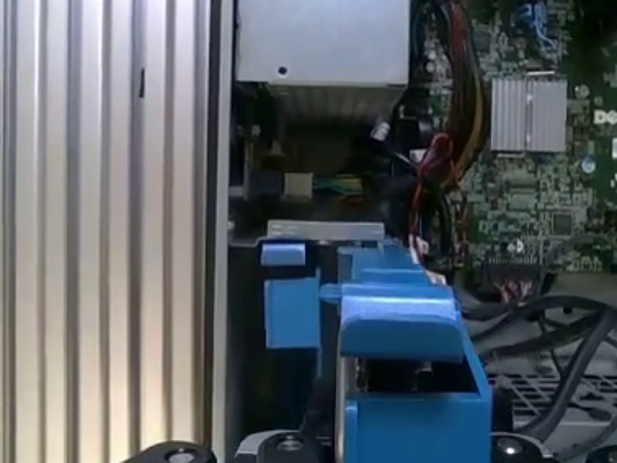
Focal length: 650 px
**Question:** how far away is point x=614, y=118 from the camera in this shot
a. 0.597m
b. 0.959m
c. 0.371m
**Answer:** c. 0.371m

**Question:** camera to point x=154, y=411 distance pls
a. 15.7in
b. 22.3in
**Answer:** a. 15.7in

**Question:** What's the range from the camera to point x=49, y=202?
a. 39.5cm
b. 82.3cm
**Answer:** a. 39.5cm

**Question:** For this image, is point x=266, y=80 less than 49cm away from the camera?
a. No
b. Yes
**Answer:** b. Yes

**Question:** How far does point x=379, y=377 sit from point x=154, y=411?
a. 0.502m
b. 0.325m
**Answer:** b. 0.325m

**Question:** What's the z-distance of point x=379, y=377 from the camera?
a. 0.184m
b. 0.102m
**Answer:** b. 0.102m

